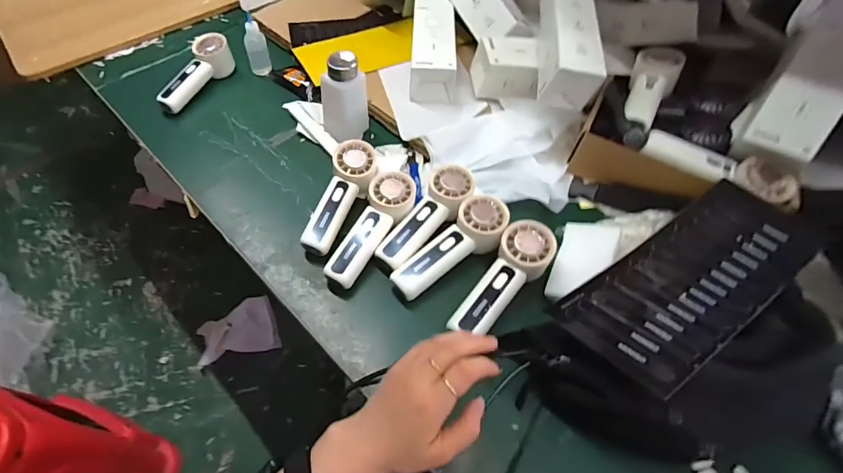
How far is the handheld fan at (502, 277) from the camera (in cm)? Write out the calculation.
Edge pixels: (542, 223), (473, 333)
Real span ≈ 14.4 cm
Apparent span = √((542 − 473)² + (333 − 223)²) = 130 px
Focal length ≈ 430 px
Distance from the camera = focal length × real span / apparent span = 430 × 14.4 / 130 = 47.6 cm
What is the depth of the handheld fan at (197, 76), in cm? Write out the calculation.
Edge pixels: (155, 99), (228, 45)
Real span ≈ 15.0 cm
Apparent span = √((228 − 155)² + (99 − 45)²) = 91 px
Distance from the camera = focal length × real span / apparent span = 430 × 15.0 / 91 = 70.9 cm
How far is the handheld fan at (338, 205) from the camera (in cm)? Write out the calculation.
Edge pixels: (367, 142), (304, 247)
Real span ≈ 15.9 cm
Apparent span = √((367 − 304)² + (247 − 142)²) = 122 px
Distance from the camera = focal length × real span / apparent span = 430 × 15.9 / 122 = 56.0 cm
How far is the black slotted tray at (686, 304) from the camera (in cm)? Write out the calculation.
Edge pixels: (603, 359), (773, 206)
Real span ≈ 22.5 cm
Apparent span = √((773 − 603)² + (359 − 206)²) = 229 px
Distance from the camera = focal length × real span / apparent span = 430 × 22.5 / 229 = 42.2 cm
